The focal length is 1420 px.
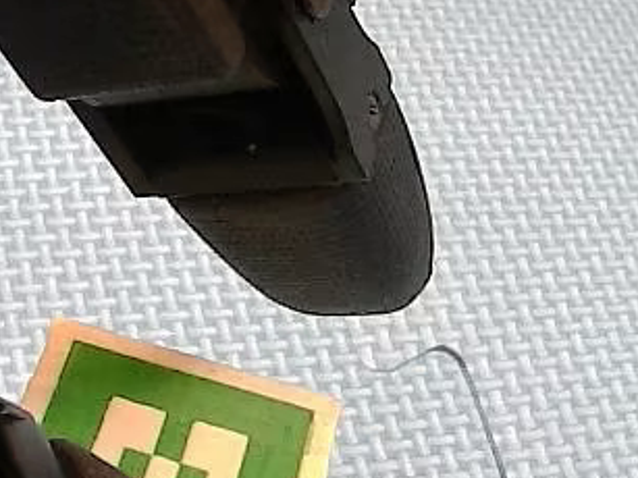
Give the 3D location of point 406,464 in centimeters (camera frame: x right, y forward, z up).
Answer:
(1.4, 23.3, -3.7)

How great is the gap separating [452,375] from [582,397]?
0.083ft

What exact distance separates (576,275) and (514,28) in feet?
0.26

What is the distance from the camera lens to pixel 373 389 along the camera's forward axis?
242 millimetres

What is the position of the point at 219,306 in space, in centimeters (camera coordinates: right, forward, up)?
(-1.7, 24.6, -1.2)

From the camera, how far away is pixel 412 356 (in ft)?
0.82

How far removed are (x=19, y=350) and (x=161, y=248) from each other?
0.116 ft

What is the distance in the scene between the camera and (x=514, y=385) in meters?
0.25

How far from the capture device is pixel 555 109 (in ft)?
1.02

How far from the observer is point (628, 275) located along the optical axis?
279 millimetres

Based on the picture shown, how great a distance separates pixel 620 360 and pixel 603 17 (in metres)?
0.11

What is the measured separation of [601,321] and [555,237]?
22 millimetres

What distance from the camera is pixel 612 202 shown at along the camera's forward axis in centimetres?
29.3

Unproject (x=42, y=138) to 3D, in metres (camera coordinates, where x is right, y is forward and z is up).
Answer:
(-0.052, 0.264, 0.019)

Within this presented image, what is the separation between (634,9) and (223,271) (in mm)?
151

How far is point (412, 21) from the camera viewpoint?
1.050ft

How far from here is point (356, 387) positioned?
0.24m

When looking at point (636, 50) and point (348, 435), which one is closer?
point (348, 435)

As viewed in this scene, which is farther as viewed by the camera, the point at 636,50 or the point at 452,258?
the point at 636,50

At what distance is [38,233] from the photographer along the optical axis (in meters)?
0.25
